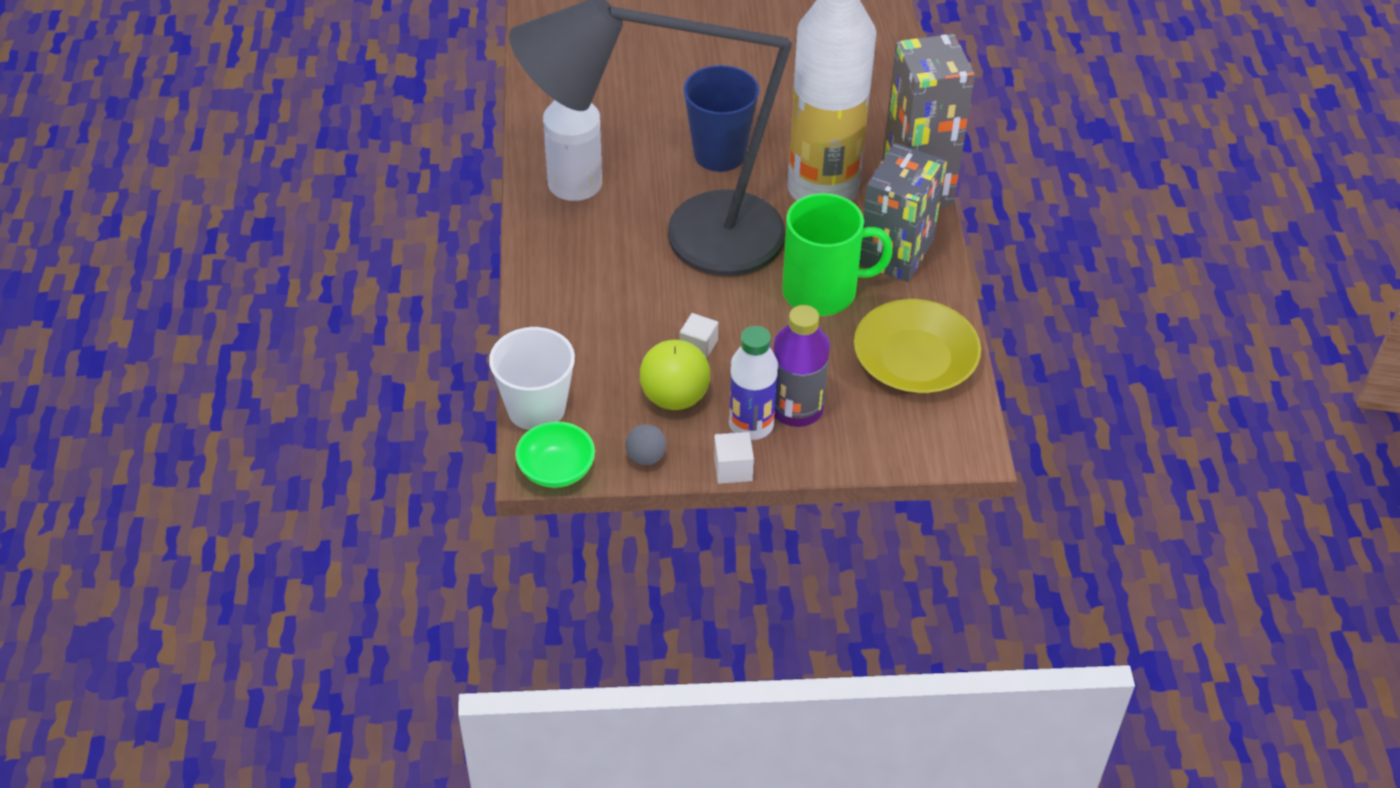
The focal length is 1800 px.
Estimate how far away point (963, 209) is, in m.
3.519
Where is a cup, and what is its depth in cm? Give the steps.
Pixel: (533, 369)
Opposite edges: (522, 329), (553, 421)
Span in pixels = sqrt((553 - 522)^2 + (421 - 329)^2) = 97 px
Real span: about 10.5 cm
Depth = focal length * real span / span in pixels = 1800 * 10.5 / 97 = 194.8 cm
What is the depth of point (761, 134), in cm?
201.2
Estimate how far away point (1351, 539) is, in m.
3.005
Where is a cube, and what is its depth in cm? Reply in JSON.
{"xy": [733, 457], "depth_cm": 186.5}
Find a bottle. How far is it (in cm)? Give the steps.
Pixel: (573, 151)
Opposite edges: (546, 151), (600, 148)
Span in pixels = sqrt((600 - 546)^2 + (151 - 148)^2) = 54 px
Real span: about 6.4 cm
Depth = focal length * real span / span in pixels = 1800 * 6.4 / 54 = 213.3 cm
